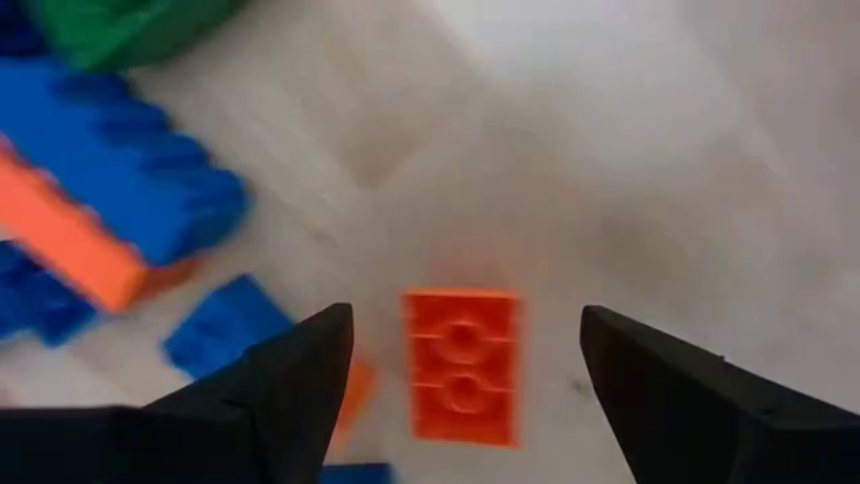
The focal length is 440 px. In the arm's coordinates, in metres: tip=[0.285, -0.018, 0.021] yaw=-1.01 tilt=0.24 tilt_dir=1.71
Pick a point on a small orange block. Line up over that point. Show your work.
Small orange block: at (461, 363)
Where the gripper would land: (479, 302)
Gap right in the picture ~ -0.004 m
Gap up in the picture ~ -0.018 m
Picture right, in the arm's axes = (cos(yaw), sin(yaw)) = (cos(-1.01), sin(-1.01)) = (0.532, -0.847)
Picture up, in the arm's axes = (-sin(yaw), cos(yaw)) = (0.847, 0.532)
Move = gap right * picture right + gap up * picture up = -0.004 * (0.532, -0.847) + (-0.018) * (0.847, 0.532) = (-0.017, -0.006) m
New position = tip + move = (0.285, -0.018) + (-0.017, -0.006) = (0.268, -0.024) m
Distance to move = sqrt((-0.017)**2 + (-0.006)**2) = 0.018 m
Lined up before the move (within 0.02 m)? 0.018 < 0.02, so yes
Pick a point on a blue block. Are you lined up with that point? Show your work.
Blue block: at (135, 182)
Where the gripper would land: (479, 302)
Gap right in the picture ~ -0.093 m
Gap up in the picture ~ 0.031 m
Picture right, in the arm's axes = (cos(yaw), sin(yaw)) = (cos(-1.01), sin(-1.01)) = (0.532, -0.847)
Picture up, in the arm's axes = (-sin(yaw), cos(yaw)) = (0.847, 0.532)
Move = gap right * picture right + gap up * picture up = -0.093 * (0.532, -0.847) + 0.031 * (0.847, 0.532) = (-0.023, 0.095) m
New position = tip + move = (0.285, -0.018) + (-0.023, 0.095) = (0.262, 0.077) m
Distance to move = sqrt((-0.023)**2 + 0.095**2) = 0.098 m
Lined up (within 0.02 m)? 0.098 >= 0.02, so no
